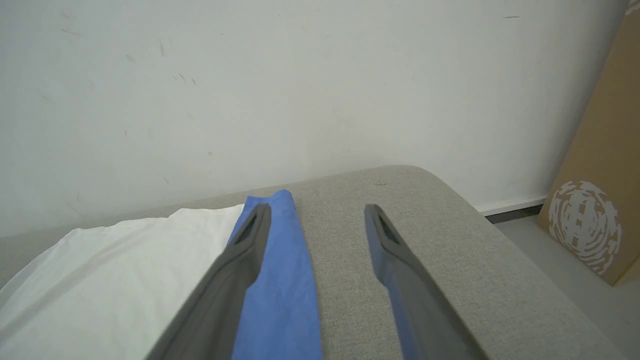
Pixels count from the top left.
The distance between the camera and point [534, 240] comes out to 68.3 cm.
Point [411, 62] sits deeper in the scene than point [397, 249], by 41.6 cm.
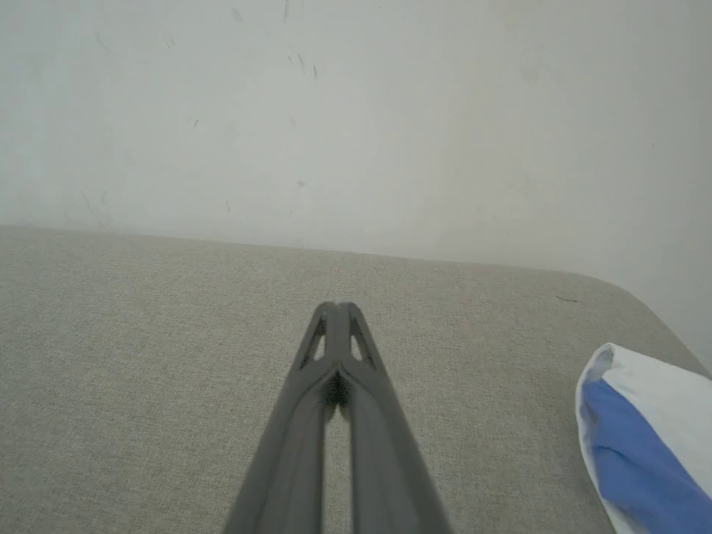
The distance between the camera and point [711, 360] comes out to 64.5 cm.
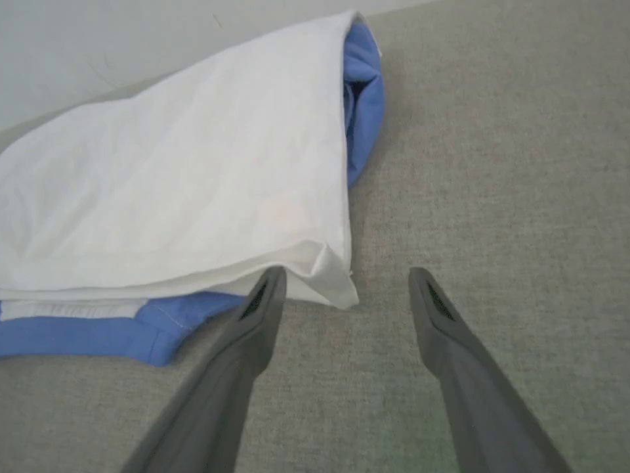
The distance between the camera and point [597, 50] comes out to 17.6 cm.
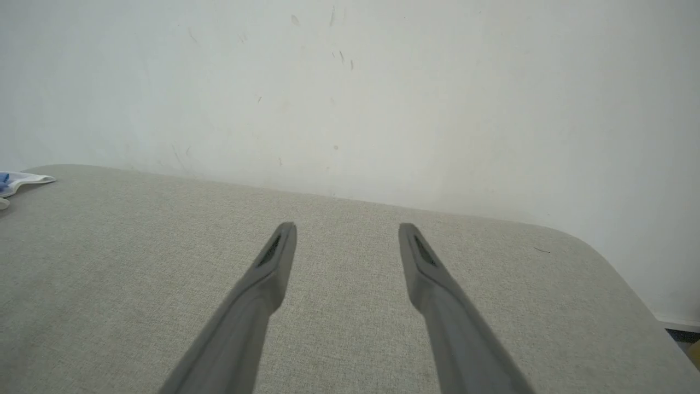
The distance between the camera and point [637, 287] comes out to 56.2 cm.
